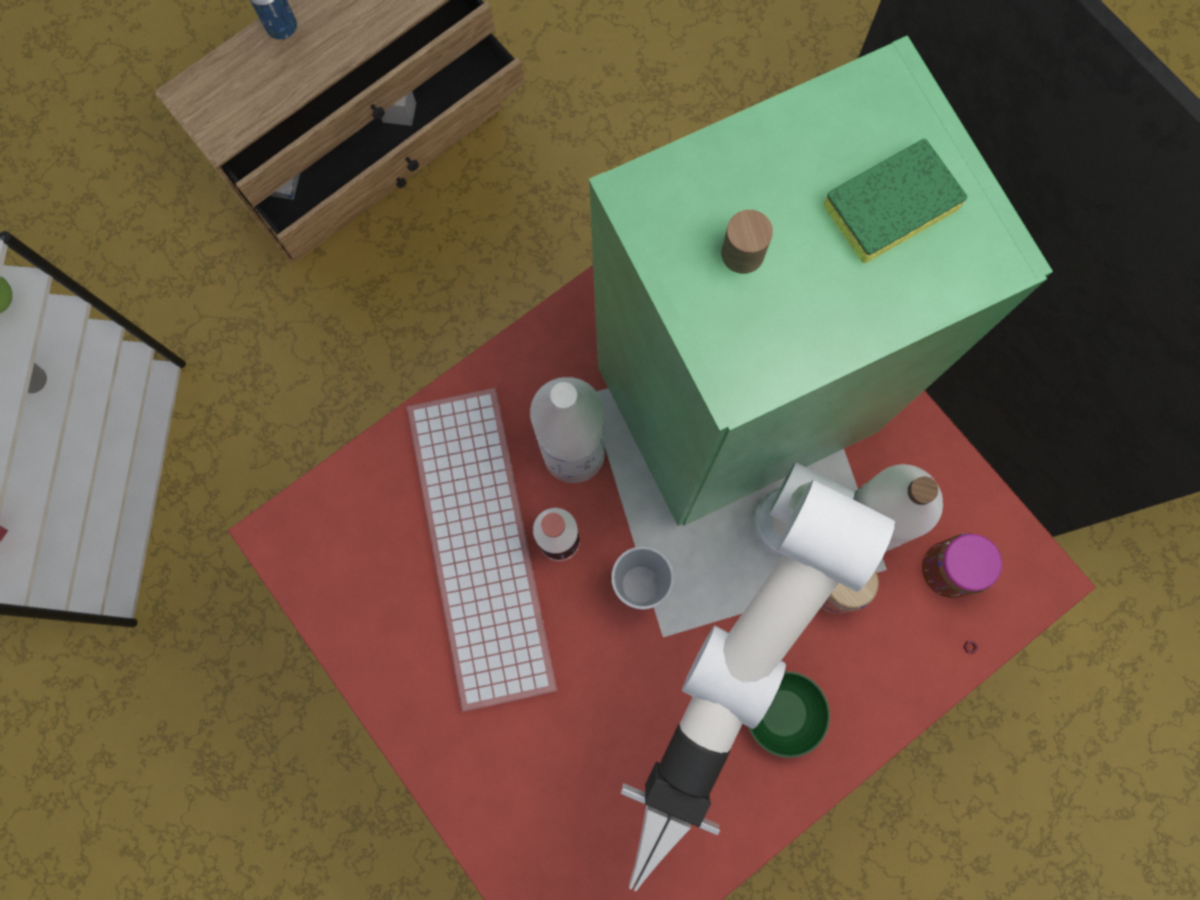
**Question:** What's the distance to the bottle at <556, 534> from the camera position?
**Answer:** Around 1.28 m

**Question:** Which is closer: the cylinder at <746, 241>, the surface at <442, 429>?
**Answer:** The cylinder at <746, 241>

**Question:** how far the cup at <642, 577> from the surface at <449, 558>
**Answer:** Around 0.27 m

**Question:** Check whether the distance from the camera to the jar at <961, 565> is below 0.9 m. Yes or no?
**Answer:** No

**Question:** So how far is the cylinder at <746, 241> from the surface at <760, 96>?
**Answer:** Around 1.93 m

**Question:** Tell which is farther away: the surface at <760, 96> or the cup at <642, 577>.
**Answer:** The surface at <760, 96>

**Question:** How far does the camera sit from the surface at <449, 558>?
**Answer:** Around 1.42 m

